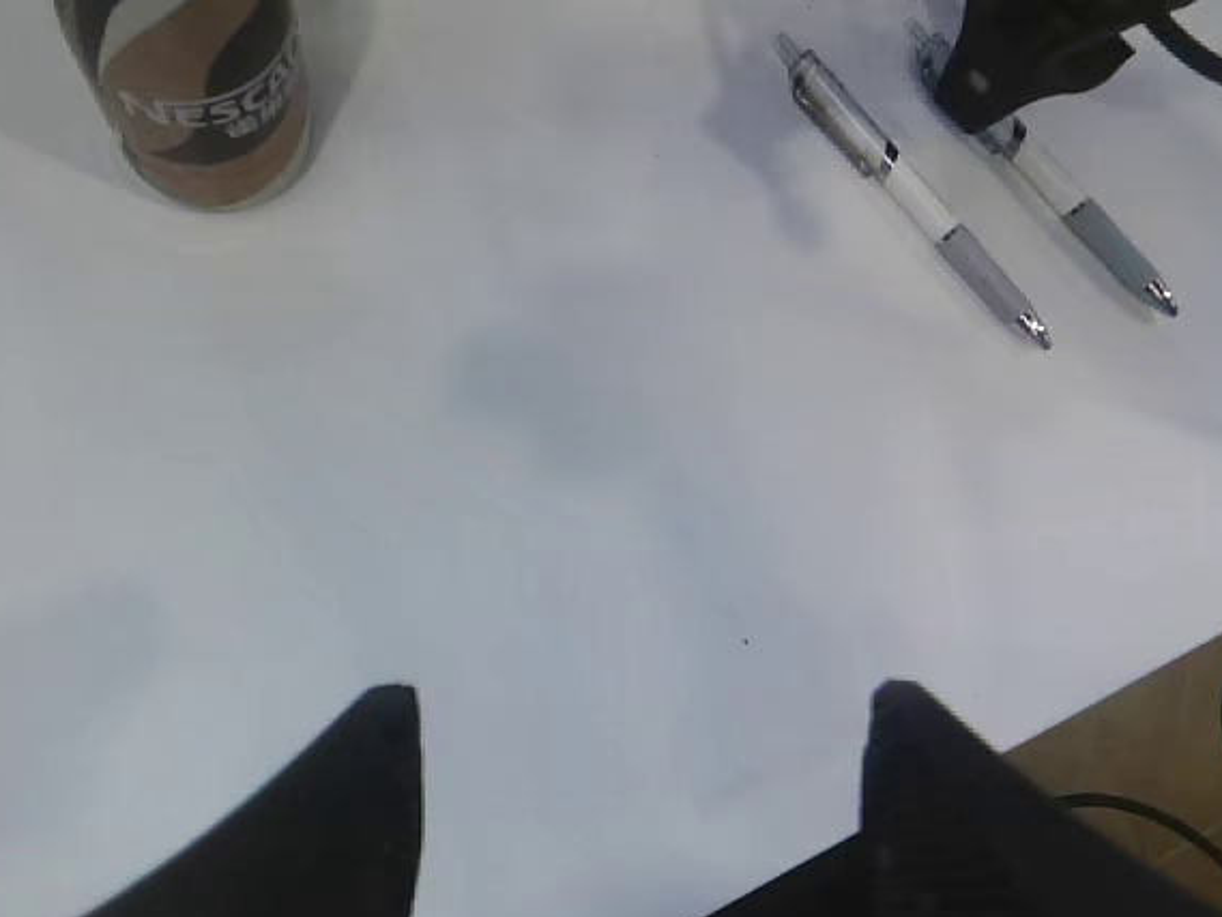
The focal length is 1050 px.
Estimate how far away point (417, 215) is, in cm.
34.8
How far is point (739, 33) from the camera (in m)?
0.39
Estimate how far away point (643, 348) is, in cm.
35.6
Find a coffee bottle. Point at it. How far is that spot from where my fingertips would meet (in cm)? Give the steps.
Where the fingertips would meet: at (644, 760), depth ≈ 12.0 cm
Coffee bottle: at (205, 97), depth ≈ 27.2 cm
Ahead = object depth - fingertip depth = 27.2 - 12.0 = 15.2 cm
Right of the fingertips ≈ -10.9 cm
Down from the fingertips ≈ -13.0 cm
Distance = sqrt(ahead^2 + right^2 + down^2) = sqrt(15.2^2 + (-10.9)^2 + (-13.0)^2) = 22.8 cm
